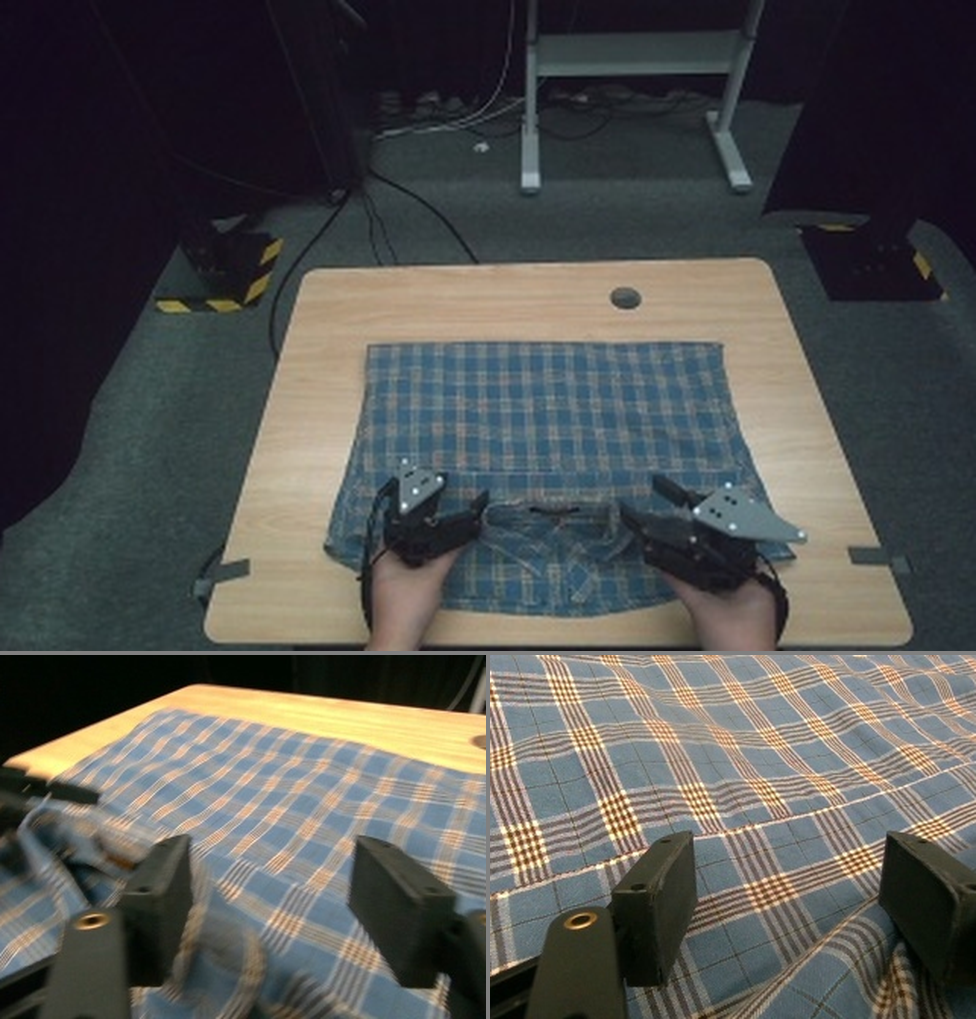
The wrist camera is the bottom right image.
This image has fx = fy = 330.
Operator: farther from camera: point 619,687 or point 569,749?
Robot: point 619,687
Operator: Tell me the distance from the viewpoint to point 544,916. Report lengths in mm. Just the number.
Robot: 106
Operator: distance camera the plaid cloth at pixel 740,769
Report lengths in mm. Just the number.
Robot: 158
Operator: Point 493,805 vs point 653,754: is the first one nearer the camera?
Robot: yes
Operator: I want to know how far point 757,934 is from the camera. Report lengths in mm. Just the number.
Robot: 113
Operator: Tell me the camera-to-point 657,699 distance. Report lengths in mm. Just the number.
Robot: 183
